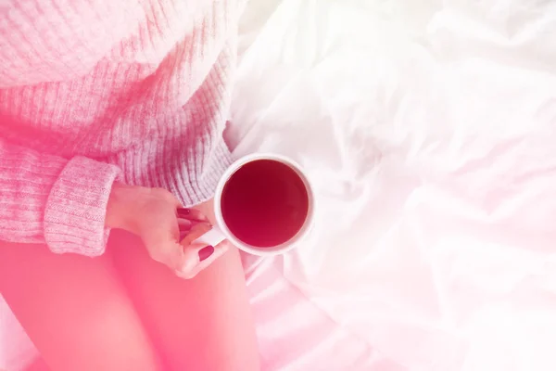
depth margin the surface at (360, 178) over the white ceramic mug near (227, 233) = 0.186 meters.
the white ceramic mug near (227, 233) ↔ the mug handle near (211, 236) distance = 0.015 meters.
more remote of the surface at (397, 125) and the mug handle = The surface at (397, 125).
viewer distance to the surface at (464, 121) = 0.782 meters.
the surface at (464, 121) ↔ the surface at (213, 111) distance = 0.286 meters.
